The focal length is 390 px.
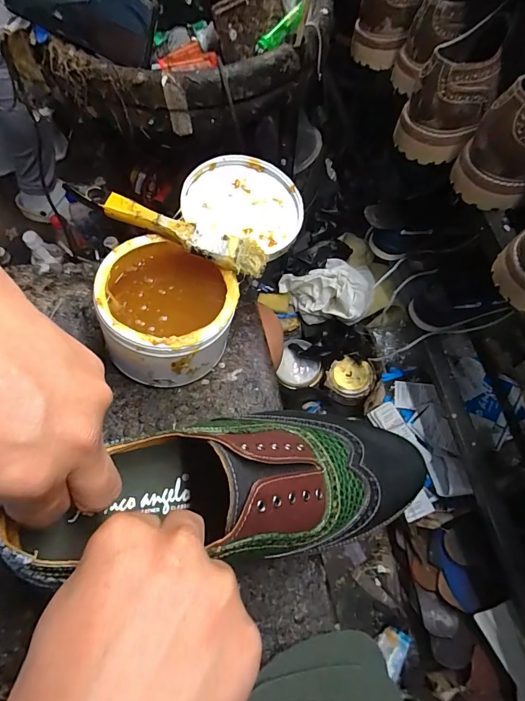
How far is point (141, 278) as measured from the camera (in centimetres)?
32.9

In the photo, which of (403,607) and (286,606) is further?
(403,607)

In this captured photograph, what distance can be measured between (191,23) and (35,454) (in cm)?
54.6

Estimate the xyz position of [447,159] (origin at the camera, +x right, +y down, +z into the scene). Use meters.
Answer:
(0.215, -0.222, 0.444)

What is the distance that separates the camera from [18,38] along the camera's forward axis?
19.15 inches

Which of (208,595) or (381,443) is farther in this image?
(381,443)

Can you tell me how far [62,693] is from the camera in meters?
0.127

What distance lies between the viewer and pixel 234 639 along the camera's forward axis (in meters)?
0.153

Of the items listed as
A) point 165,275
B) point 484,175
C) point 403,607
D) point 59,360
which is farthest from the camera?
point 403,607

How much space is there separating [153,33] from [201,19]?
6.6cm

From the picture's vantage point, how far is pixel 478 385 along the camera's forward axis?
2.262 feet

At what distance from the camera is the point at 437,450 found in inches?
26.00

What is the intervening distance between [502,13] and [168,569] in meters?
0.546

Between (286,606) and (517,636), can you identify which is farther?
(517,636)

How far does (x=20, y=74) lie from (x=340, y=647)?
0.725 m

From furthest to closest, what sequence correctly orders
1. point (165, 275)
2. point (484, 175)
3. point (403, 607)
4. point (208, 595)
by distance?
point (403, 607), point (484, 175), point (165, 275), point (208, 595)

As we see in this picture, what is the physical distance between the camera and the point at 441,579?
0.610 metres

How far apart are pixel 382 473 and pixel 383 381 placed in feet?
1.547

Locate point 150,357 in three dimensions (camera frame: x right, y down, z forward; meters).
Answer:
(-0.083, 0.005, 0.288)

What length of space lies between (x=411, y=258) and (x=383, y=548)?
0.543 m

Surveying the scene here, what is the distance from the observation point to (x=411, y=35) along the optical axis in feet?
1.530

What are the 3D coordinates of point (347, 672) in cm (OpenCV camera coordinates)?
(5.5, 21.0, 25.5)

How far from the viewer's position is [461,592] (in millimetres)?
580
